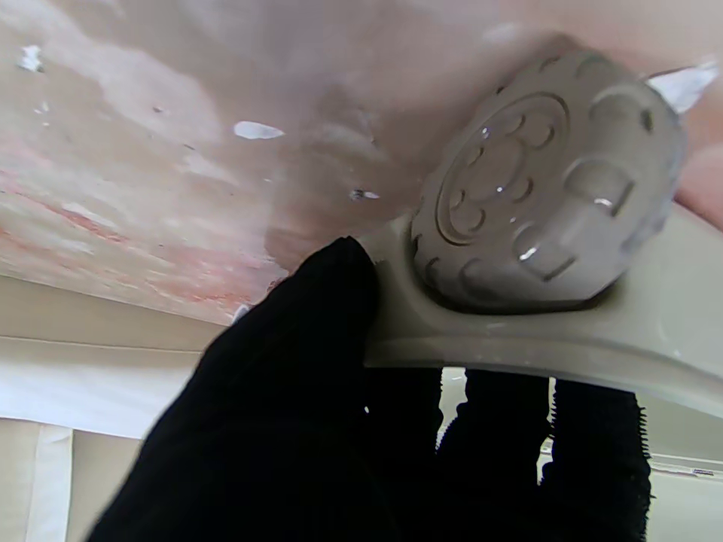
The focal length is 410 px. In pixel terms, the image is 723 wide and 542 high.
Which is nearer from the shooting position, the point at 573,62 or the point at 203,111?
the point at 573,62

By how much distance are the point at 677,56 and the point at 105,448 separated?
51.4 cm

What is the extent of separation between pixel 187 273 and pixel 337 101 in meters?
0.216

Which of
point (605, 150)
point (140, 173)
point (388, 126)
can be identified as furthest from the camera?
point (140, 173)

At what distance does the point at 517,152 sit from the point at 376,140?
55 mm

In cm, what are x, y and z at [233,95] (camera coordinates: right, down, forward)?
(-3.9, -5.4, 12.6)

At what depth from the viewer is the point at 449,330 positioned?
91mm

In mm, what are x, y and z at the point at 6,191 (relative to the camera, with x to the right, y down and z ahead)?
(-197, -44, 222)

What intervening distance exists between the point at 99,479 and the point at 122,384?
0.093 m

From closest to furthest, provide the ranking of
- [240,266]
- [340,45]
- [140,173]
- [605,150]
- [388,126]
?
[605,150] → [340,45] → [388,126] → [140,173] → [240,266]

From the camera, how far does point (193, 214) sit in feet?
0.676

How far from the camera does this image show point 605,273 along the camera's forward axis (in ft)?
0.263

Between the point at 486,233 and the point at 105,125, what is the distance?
145mm

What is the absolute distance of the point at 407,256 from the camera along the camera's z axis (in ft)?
0.339

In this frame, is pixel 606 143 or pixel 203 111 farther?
pixel 203 111

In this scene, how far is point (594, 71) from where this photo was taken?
0.270ft

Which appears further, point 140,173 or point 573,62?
point 140,173

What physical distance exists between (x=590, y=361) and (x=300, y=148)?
10.8 cm

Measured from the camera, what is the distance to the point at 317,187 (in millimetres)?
162

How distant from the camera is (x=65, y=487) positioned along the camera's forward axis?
38.4 centimetres

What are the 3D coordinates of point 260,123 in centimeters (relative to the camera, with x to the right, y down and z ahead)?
(-3.3, -4.8, 13.5)

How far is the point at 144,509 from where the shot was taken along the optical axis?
0.049 m

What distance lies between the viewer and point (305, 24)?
0.325 ft
